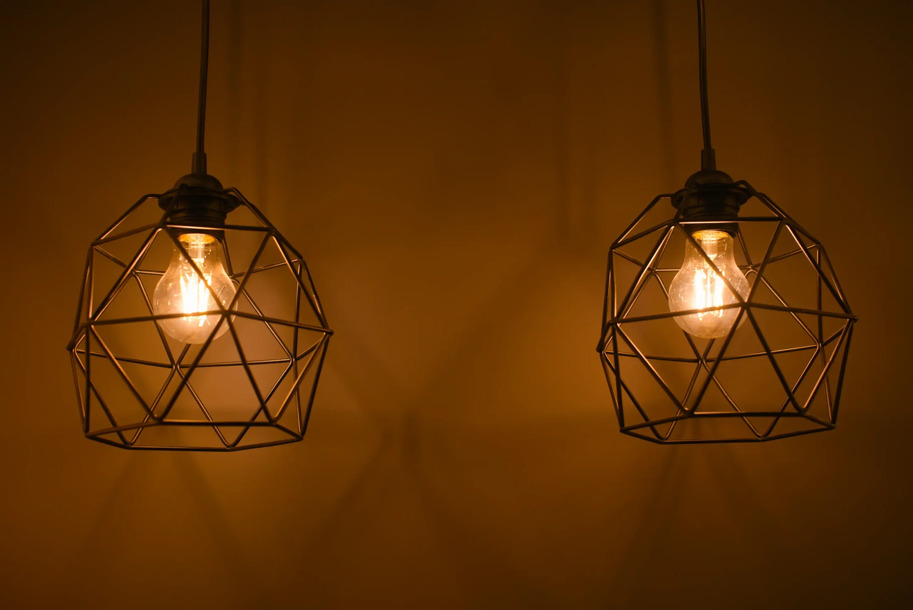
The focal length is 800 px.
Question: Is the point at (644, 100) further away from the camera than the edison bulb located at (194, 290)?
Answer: Yes

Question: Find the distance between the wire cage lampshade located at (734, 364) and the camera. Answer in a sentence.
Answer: The image puts the wire cage lampshade located at (734, 364) at a depth of 0.718 meters.

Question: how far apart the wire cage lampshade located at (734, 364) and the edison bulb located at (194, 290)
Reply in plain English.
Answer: Straight-line distance, the wire cage lampshade located at (734, 364) to the edison bulb located at (194, 290): 0.468 meters.

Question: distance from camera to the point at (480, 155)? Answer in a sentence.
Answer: The distance from the camera to the point at (480, 155) comes out to 0.764 meters.

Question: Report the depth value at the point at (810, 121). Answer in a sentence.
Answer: In camera coordinates, the point at (810, 121) has a depth of 0.753 meters.

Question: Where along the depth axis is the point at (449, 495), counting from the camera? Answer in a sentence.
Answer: The depth of the point at (449, 495) is 0.709 meters.

